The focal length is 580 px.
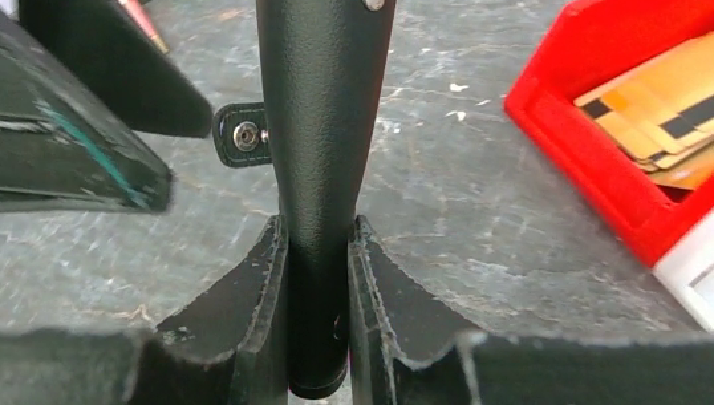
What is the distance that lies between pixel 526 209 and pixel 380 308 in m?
0.252

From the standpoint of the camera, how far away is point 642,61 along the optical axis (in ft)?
1.110

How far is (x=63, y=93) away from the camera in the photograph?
0.141 m

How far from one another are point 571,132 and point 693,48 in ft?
0.342

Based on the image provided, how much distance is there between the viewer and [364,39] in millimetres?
115

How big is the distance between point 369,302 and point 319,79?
0.047 meters

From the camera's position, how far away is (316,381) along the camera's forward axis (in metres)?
0.130

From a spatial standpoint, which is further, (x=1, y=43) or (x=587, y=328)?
(x=587, y=328)

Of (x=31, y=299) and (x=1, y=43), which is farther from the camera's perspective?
(x=31, y=299)

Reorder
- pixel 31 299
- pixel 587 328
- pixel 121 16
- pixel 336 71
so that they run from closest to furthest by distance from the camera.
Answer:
pixel 336 71 < pixel 121 16 < pixel 587 328 < pixel 31 299

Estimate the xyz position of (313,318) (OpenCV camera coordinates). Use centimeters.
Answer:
(-1.0, 2.5, 12.7)

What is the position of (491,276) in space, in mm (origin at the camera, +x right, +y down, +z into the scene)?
(70, 38, 306)

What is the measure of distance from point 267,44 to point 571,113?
8.72 inches

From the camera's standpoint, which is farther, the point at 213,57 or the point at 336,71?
the point at 213,57

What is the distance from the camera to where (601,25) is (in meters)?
0.303

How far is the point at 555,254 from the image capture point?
0.305 m

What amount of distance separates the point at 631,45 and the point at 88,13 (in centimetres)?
28.2

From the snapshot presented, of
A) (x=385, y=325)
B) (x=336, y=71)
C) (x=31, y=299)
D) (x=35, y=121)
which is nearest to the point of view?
(x=385, y=325)

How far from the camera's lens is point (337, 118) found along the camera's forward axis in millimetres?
117

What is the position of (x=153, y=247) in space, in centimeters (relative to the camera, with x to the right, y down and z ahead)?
(-13.2, 2.9, 36.8)

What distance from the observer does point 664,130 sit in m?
0.307

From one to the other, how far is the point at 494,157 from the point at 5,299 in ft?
1.077

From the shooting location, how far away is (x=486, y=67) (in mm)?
390
